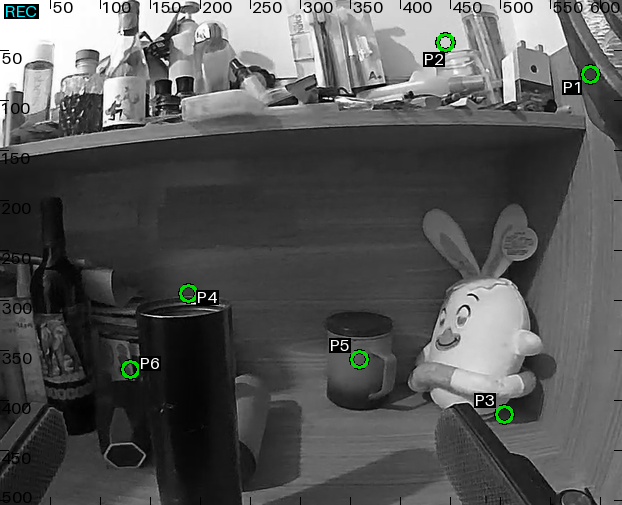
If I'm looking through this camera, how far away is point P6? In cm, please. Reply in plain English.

It's 52.6 centimetres away.

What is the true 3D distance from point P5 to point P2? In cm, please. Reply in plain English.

Somewhere around 48.7 centimetres.

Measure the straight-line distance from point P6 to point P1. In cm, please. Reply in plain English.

58.9 centimetres

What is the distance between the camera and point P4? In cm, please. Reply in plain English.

Somewhere near 63.8 centimetres.

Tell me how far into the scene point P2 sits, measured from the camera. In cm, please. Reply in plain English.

Estimated at 60.7 centimetres.

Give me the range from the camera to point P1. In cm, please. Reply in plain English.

Around 25.3 centimetres.

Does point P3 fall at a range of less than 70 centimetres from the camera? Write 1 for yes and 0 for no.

1

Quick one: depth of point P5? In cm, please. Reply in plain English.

Estimated at 54.9 centimetres.

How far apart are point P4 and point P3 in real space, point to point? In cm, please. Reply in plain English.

approx 48.5 centimetres

